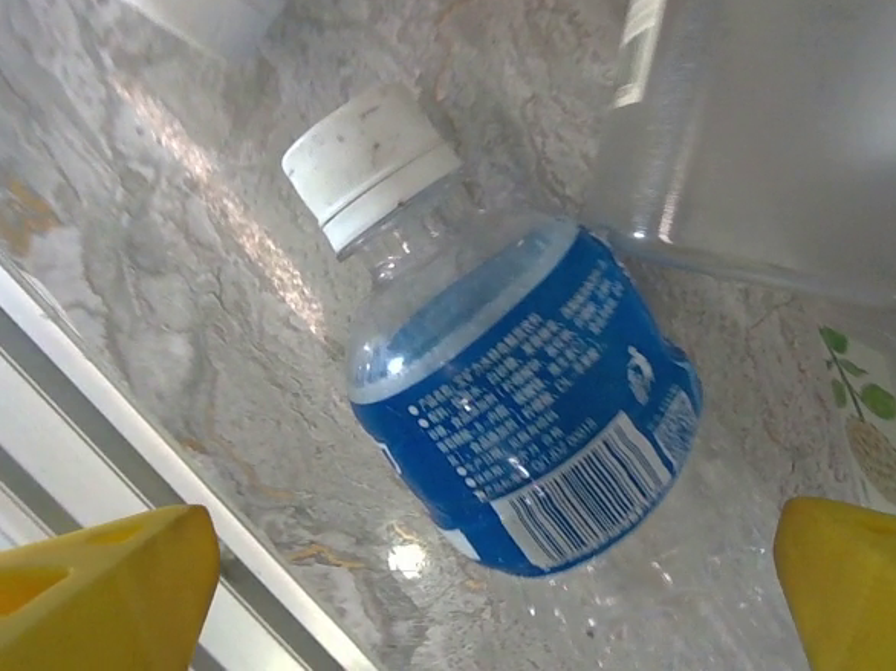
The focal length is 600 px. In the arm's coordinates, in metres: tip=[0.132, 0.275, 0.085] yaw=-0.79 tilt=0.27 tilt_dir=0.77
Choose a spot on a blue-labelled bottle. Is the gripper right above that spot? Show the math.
Blue-labelled bottle: pixel (517, 384)
Where the gripper would land: (497, 504)
Offset right in the picture: about 0.004 m
Offset up in the picture: about 0.021 m
Picture right, in the arm's axes = (cos(yaw), sin(yaw)) = (cos(-0.79), sin(-0.79)) = (0.704, -0.710)
Picture up, in the arm's axes = (-sin(yaw), cos(yaw)) = (0.710, 0.704)
Move = offset right * picture right + offset up * picture up = 0.004 * (0.704, -0.710) + 0.021 * (0.710, 0.704) = (0.018, 0.012) m
Goal = tip + move = (0.132, 0.275) + (0.018, 0.012) = (0.150, 0.287) m
Length of the move = sqrt(0.018^2 + 0.012^2) = 0.022 m
Lined up (within 0.02 m)? 0.022 >= 0.02, so no
